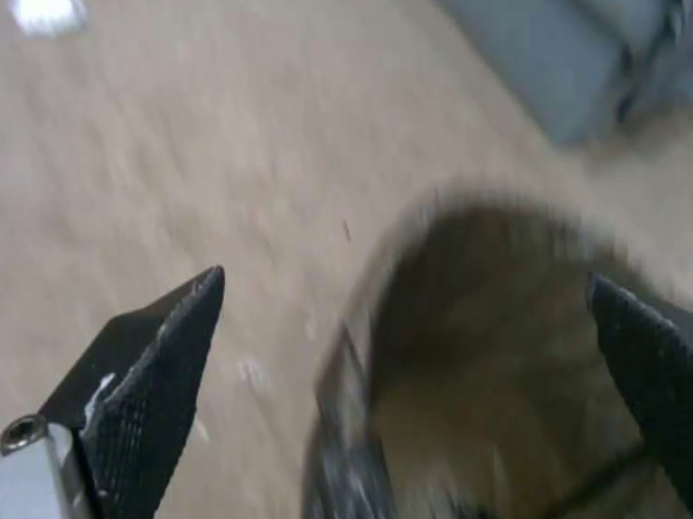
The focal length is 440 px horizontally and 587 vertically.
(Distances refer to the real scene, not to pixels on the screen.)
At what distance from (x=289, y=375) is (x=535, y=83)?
2.084 ft

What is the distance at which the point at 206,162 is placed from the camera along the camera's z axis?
0.51m

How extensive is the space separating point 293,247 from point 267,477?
0.643 ft

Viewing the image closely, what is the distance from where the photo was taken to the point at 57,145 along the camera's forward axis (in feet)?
1.51

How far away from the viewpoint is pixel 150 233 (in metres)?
0.44

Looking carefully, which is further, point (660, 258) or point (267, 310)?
point (660, 258)

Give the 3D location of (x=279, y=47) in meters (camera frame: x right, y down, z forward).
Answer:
(-0.100, -0.238, 0.673)

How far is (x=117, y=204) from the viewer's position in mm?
446

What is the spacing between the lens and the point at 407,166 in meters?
0.63

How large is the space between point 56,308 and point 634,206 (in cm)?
85.8

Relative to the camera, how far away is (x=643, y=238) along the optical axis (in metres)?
0.73

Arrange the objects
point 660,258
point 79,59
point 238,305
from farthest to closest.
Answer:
1. point 660,258
2. point 79,59
3. point 238,305

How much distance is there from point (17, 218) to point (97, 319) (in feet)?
0.36

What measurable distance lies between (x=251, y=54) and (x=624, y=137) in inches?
28.96

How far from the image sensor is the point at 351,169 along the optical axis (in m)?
0.59

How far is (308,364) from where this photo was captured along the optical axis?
1.403ft

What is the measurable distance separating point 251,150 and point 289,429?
272mm

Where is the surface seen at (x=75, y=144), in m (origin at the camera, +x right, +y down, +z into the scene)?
(-0.283, -0.090, 0.467)

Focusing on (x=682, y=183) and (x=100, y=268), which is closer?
(x=100, y=268)

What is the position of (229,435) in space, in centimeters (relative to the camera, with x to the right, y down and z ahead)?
(-9.8, 11.0, 36.5)

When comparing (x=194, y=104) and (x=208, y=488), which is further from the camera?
(x=194, y=104)

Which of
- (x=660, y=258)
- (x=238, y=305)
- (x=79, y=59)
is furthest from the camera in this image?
(x=660, y=258)

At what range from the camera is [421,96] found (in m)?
0.73
